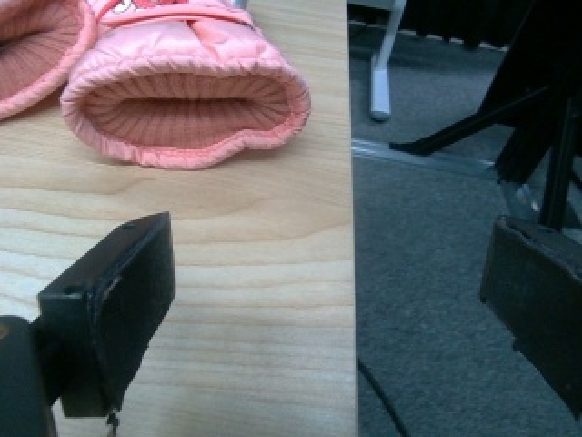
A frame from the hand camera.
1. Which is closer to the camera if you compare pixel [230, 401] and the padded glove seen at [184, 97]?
Pretty sure it's pixel [230, 401].
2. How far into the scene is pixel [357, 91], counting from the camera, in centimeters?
Its depth is about 151.3 centimeters.
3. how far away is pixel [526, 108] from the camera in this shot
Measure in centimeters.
The depth is 107.2 centimeters.
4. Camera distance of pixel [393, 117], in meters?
I'd estimate 1.414 meters.
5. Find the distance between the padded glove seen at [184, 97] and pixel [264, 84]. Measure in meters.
The distance is about 0.033 meters.
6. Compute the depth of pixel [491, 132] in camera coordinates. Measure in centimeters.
It's about 141.7 centimeters away.
